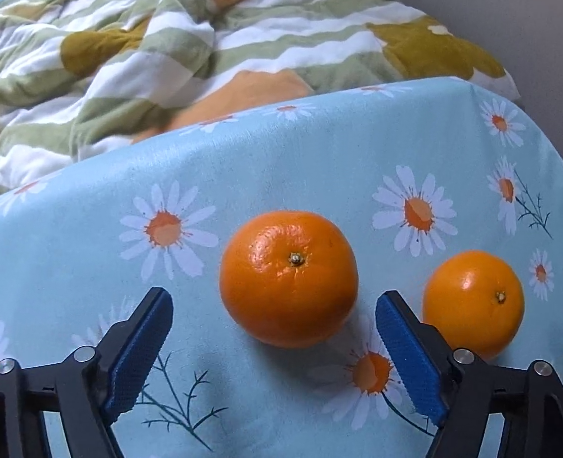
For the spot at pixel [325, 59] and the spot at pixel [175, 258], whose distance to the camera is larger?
the spot at pixel [325, 59]

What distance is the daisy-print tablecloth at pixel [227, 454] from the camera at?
11.9 centimeters

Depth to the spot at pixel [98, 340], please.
12.9 centimeters

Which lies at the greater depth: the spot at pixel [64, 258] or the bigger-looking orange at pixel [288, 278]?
the spot at pixel [64, 258]

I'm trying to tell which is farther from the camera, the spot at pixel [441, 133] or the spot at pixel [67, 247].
the spot at pixel [441, 133]

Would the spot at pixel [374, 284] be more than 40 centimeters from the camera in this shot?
no

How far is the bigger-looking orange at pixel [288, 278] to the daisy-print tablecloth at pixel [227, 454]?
9.8 centimeters

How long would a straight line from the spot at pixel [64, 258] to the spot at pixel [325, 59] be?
42.7 centimeters

